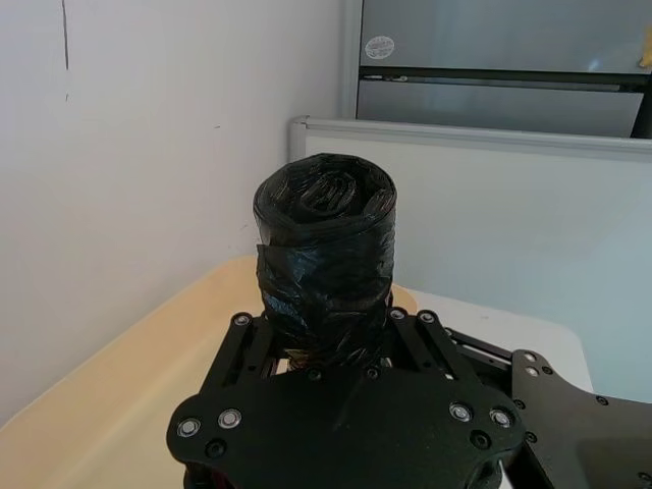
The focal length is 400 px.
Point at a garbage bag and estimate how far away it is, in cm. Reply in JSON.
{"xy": [333, 255], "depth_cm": 12.2}
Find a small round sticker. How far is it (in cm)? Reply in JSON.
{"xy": [379, 48], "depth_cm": 101.6}
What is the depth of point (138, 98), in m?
0.388
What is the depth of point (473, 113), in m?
1.011
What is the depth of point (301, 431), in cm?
10.0
